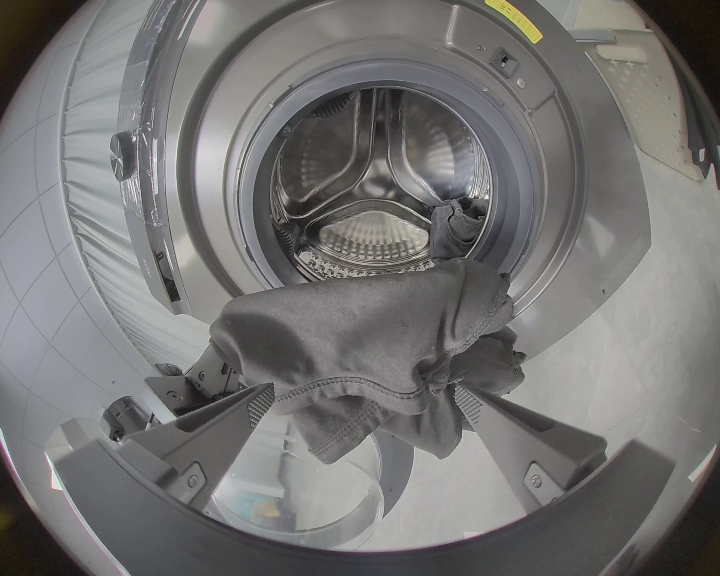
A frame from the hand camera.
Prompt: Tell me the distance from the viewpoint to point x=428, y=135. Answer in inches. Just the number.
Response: 13.0

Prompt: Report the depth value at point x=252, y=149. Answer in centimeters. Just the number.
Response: 13.0

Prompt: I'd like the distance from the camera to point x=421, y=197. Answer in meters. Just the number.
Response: 0.412

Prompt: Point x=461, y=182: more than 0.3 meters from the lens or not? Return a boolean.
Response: true

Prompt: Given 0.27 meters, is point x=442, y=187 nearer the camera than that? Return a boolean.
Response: false

